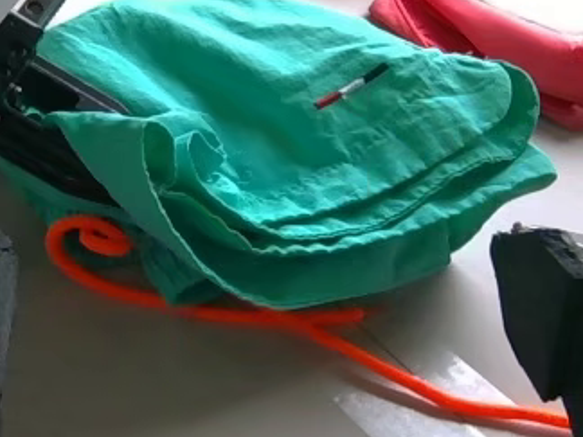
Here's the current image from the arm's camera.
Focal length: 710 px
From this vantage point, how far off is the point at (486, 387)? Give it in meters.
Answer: 0.286 m
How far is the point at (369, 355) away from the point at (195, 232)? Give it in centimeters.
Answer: 8.1 cm
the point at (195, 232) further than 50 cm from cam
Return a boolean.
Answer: false
